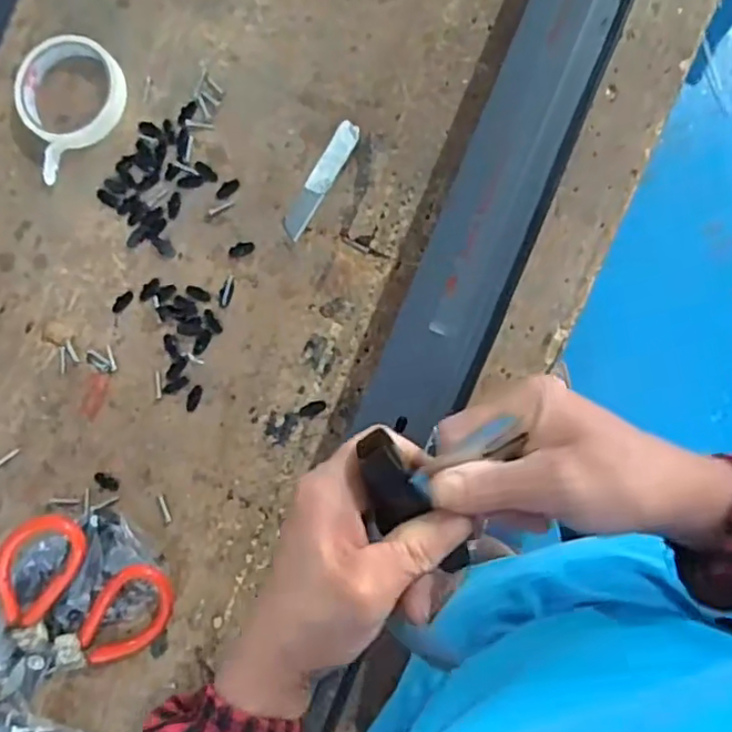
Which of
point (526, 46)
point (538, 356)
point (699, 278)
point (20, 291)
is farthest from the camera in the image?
point (699, 278)

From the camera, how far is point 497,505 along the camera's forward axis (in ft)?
0.957

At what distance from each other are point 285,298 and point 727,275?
1242 mm

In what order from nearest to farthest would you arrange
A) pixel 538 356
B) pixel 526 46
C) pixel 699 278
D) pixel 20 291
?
pixel 526 46 < pixel 538 356 < pixel 20 291 < pixel 699 278

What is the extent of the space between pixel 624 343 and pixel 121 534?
4.732 ft

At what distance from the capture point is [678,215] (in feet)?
4.751

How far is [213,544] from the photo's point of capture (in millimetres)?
531

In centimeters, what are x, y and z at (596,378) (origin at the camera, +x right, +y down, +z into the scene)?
(61.9, 3.4, 175.2)

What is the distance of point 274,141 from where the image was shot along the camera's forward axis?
1.779 feet

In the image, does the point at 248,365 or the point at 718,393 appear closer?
the point at 248,365

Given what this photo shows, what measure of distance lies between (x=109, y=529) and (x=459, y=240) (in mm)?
353

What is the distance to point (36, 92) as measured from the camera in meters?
0.561

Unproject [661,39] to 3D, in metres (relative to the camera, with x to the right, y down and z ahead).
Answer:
(0.232, -0.257, 0.512)

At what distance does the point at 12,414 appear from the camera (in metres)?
0.556

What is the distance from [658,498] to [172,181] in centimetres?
44.8

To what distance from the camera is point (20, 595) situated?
1.705 ft

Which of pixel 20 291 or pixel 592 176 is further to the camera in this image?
pixel 20 291

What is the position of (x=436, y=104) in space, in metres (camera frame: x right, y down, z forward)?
(0.057, -0.212, 0.529)

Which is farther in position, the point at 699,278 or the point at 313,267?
the point at 699,278

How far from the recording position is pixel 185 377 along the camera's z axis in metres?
0.538

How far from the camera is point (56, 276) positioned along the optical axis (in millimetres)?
562

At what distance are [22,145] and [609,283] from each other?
4.624 ft

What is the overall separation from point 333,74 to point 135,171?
186mm
